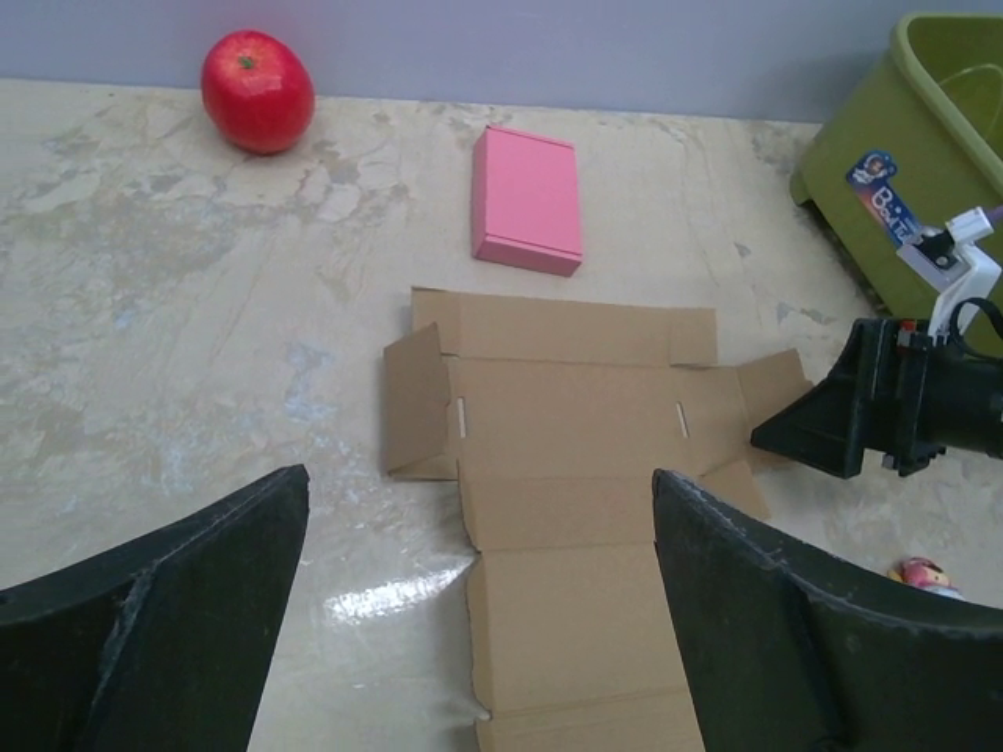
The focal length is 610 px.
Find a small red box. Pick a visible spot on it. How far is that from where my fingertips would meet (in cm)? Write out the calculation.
Where the fingertips would meet: pixel (477, 482), depth ≈ 14.8 cm
Small red box: pixel (524, 207), depth ≈ 48.5 cm
Ahead = object depth − fingertip depth = 48.5 − 14.8 = 33.7 cm
Right of the fingertips ≈ 1.8 cm
Down from the fingertips ≈ -16.2 cm
Distance = √(ahead² + right² + down²) = √(33.7² + 1.8² + (-16.2)²) = 37.4 cm
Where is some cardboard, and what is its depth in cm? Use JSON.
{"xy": [549, 406], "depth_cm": 44.4}
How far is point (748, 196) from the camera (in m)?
0.625
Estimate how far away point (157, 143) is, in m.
0.441
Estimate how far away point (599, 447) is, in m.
0.442
